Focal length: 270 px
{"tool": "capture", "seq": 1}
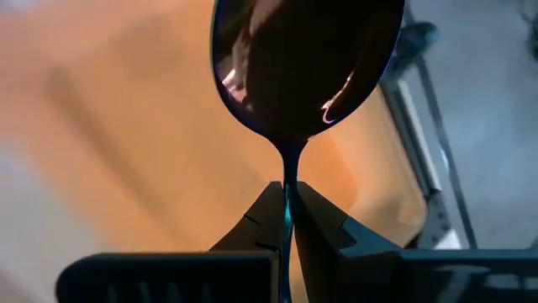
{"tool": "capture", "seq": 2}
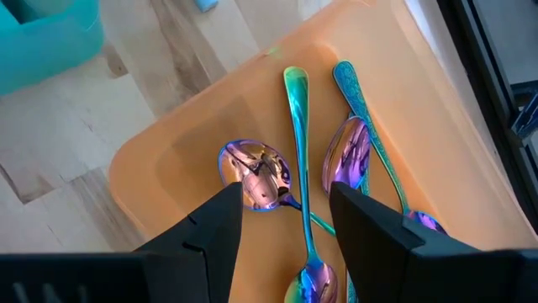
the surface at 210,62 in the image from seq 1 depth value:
209 mm
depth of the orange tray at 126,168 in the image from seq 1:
195 mm
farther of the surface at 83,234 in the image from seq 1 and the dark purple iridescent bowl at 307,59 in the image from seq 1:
the surface at 83,234 in the image from seq 1
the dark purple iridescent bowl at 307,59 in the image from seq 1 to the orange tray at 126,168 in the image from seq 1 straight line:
160 mm
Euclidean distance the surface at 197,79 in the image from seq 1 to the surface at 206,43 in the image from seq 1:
28 mm
